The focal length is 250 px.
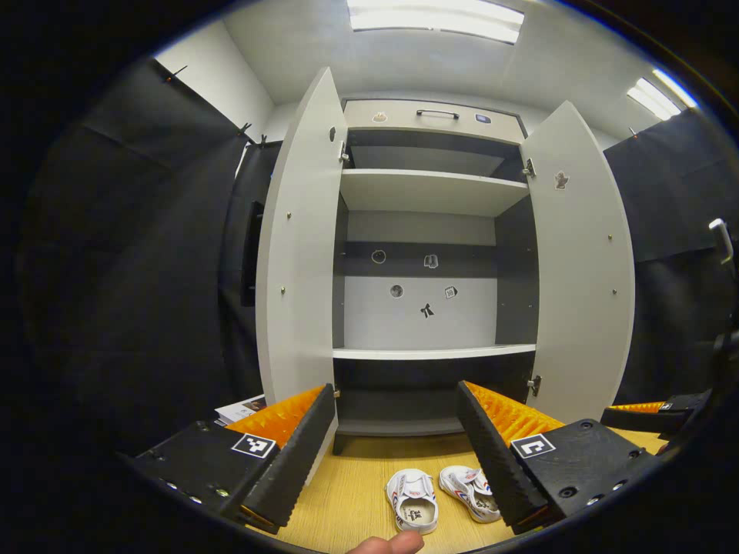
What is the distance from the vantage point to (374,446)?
498mm

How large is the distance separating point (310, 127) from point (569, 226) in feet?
1.626

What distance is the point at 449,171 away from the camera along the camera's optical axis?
733 mm

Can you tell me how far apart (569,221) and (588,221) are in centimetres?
5.8

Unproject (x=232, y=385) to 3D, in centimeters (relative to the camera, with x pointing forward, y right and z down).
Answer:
(84.2, -61.0, 51.3)

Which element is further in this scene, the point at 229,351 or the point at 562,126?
the point at 229,351

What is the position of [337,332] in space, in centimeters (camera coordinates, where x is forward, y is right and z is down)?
(64.7, -8.9, 17.0)

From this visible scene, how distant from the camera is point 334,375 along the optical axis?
1.641ft

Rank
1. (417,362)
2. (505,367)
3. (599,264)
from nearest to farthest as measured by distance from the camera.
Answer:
(599,264) < (505,367) < (417,362)

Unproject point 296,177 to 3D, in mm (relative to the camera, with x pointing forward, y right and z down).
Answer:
(290, -100, -147)

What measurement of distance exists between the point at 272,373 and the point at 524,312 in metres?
0.584

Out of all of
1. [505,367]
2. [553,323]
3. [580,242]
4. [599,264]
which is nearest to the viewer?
[599,264]

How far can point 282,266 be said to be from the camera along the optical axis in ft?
0.909

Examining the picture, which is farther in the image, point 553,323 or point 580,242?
point 553,323

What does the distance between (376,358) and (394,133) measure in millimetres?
630

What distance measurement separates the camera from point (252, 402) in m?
0.579

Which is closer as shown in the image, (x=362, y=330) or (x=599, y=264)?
(x=599, y=264)

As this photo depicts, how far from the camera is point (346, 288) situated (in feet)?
2.537

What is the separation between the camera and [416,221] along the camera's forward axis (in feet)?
2.508

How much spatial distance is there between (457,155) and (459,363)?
2.388ft

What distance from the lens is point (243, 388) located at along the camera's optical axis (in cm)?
87.5

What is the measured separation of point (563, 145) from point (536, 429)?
0.551 metres

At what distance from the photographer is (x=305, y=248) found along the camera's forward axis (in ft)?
1.136
